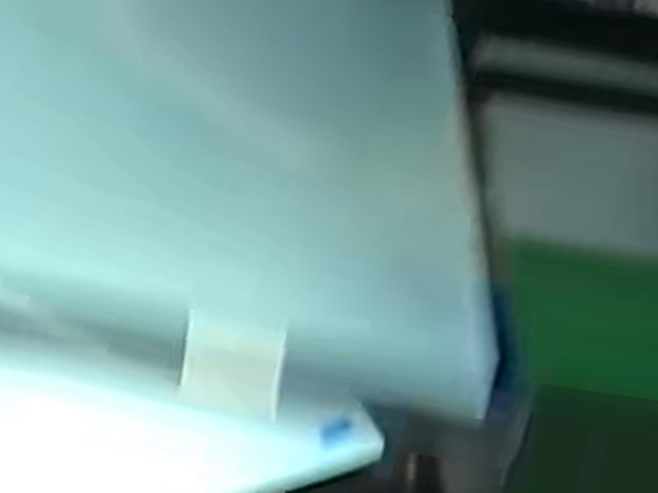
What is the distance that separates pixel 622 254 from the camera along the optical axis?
3.877ft

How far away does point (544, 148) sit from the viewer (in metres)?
1.17

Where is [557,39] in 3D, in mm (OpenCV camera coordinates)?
(197, -180, 1064)

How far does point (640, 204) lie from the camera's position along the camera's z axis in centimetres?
115.0

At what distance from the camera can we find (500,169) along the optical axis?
3.902ft

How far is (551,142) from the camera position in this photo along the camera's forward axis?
116.4 centimetres

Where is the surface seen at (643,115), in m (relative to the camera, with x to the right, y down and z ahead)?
(0.279, -0.117, 1.097)

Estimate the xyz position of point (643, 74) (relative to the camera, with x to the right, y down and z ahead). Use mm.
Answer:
(263, -145, 1037)

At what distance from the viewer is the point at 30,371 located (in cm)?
47.0

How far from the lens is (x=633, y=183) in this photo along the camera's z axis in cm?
114.2

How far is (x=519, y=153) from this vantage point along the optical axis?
118.0 cm

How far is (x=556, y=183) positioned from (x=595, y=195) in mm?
38

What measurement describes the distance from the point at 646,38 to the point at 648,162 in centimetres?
14.8

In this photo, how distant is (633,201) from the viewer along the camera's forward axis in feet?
3.78
